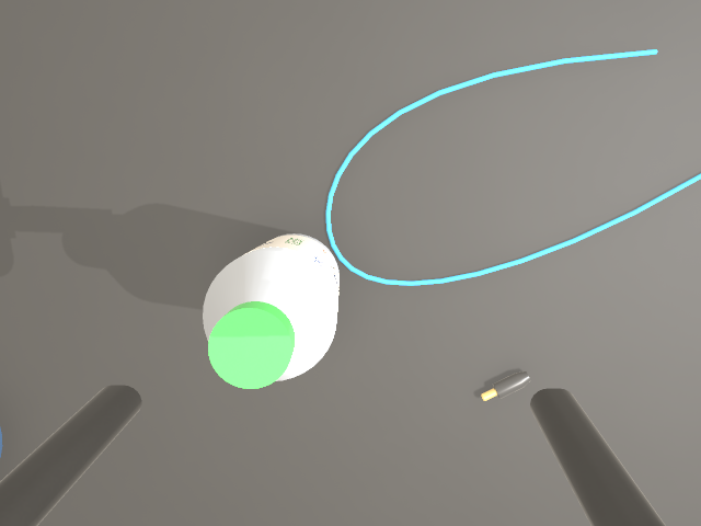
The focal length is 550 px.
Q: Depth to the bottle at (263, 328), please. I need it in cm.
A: 20.0cm.
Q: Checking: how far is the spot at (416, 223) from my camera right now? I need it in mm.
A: 374mm.
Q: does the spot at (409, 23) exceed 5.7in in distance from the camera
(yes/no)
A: Yes.
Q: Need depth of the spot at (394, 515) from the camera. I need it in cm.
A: 39.8cm.
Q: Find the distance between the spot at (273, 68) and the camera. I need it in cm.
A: 36.2cm.
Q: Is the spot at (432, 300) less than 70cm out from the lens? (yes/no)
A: Yes.
